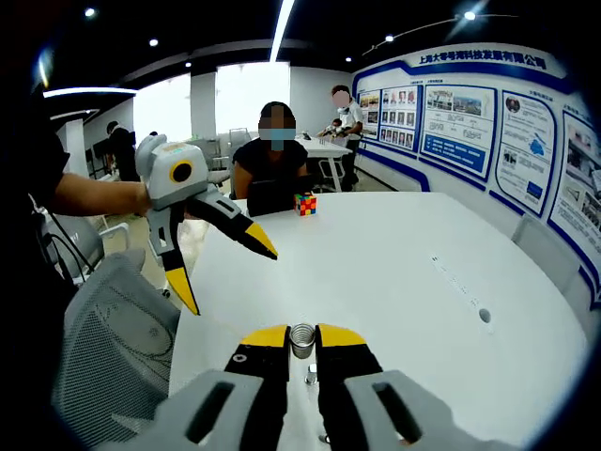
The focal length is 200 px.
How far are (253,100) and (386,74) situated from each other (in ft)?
9.371

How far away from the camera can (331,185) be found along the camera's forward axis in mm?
2442

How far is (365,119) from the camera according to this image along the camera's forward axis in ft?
11.692

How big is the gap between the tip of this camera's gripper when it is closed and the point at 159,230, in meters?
0.177

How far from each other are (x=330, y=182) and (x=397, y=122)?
1.708 m

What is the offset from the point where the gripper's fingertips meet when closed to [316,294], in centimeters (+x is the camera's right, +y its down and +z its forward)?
(2.0, 5.3, 23.1)

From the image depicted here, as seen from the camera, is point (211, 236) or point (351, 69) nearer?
point (211, 236)

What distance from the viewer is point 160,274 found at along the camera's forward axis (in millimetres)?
1417

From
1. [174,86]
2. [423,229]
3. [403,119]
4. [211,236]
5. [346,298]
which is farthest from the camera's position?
[174,86]

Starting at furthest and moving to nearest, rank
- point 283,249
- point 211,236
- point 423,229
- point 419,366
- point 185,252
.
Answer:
point 185,252
point 423,229
point 211,236
point 283,249
point 419,366

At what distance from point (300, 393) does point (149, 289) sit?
29.0 centimetres

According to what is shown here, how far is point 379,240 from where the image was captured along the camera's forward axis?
516 mm

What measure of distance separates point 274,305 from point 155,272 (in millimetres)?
1731

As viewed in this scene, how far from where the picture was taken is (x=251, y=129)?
3.976 metres

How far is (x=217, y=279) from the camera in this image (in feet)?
1.247

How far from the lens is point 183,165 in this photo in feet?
0.556

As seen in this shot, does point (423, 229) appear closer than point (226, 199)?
No

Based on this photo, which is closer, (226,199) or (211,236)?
(226,199)

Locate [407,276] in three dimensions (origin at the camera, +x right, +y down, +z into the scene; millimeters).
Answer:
(227, 97, 389)

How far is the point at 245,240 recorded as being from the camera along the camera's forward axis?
0.729 feet

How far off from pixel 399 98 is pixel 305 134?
1.763m

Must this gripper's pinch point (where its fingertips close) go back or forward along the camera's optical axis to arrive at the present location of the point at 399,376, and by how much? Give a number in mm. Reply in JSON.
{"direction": "back", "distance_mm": 77}

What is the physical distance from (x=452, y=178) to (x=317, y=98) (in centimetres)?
348.5

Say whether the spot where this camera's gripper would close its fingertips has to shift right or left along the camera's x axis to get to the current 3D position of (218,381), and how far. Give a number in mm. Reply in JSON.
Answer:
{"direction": "left", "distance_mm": 32}

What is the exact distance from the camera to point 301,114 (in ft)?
13.035

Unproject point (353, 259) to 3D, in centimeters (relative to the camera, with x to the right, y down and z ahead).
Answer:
(11.4, 6.2, 44.4)

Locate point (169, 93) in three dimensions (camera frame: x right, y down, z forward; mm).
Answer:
(-3177, -3297, 2983)
